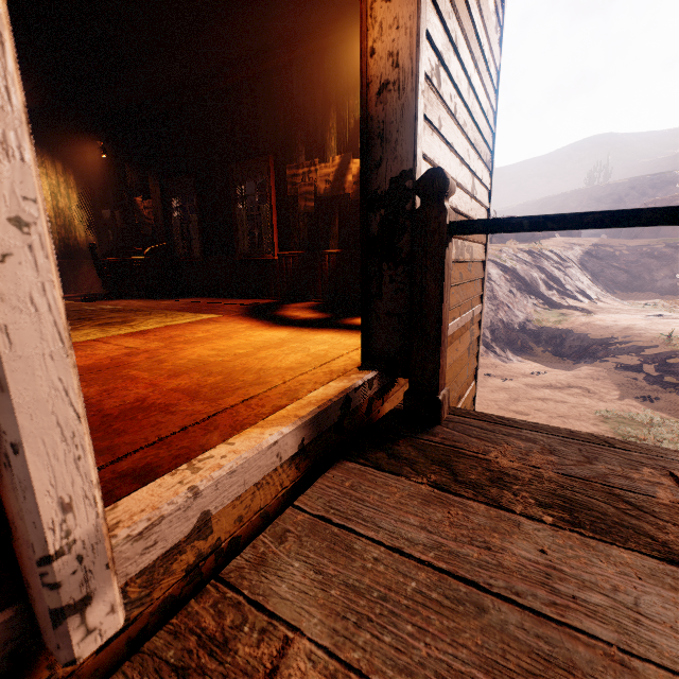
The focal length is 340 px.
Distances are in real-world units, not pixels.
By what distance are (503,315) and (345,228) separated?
65.1ft

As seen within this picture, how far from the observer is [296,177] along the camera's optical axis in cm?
568

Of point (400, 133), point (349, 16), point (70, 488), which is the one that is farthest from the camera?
point (349, 16)

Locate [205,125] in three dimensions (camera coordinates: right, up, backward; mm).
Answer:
(-2571, 4095, -6504)

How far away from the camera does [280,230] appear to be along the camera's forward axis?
19.9ft

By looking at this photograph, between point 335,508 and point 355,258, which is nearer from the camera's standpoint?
point 335,508

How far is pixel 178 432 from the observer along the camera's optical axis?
4.47ft

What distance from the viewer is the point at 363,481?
1250mm

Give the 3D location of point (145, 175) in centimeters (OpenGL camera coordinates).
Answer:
(-440, 372, -771)

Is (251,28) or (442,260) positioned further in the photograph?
(251,28)

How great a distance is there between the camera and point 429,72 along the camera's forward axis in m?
2.03

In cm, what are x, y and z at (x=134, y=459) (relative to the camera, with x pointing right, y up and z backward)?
(-71, -42, -117)

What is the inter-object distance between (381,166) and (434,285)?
2.39ft

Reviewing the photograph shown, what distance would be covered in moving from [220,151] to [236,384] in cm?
617

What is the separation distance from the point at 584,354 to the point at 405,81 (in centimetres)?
2111

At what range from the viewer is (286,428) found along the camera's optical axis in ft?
3.90

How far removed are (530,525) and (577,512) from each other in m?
0.18

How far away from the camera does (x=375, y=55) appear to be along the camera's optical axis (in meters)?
1.68

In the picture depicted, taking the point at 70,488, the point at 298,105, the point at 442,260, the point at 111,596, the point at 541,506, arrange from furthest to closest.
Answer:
1. the point at 298,105
2. the point at 442,260
3. the point at 541,506
4. the point at 111,596
5. the point at 70,488

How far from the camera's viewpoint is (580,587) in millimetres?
831

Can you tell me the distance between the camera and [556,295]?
24859 millimetres

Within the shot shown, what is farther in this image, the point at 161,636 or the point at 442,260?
the point at 442,260

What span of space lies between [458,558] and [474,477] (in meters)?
0.39
